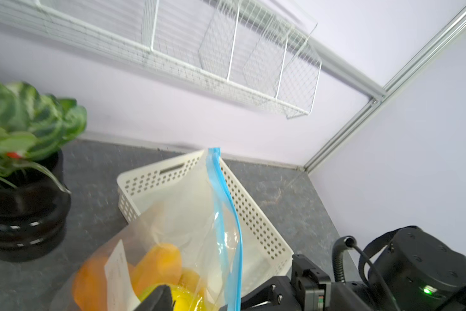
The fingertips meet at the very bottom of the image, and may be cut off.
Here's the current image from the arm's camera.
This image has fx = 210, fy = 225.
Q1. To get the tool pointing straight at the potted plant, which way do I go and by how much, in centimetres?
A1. Left by 19.1 centimeters, up by 3.8 centimeters.

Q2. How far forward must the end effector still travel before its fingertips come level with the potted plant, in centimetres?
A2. 11.4 centimeters.

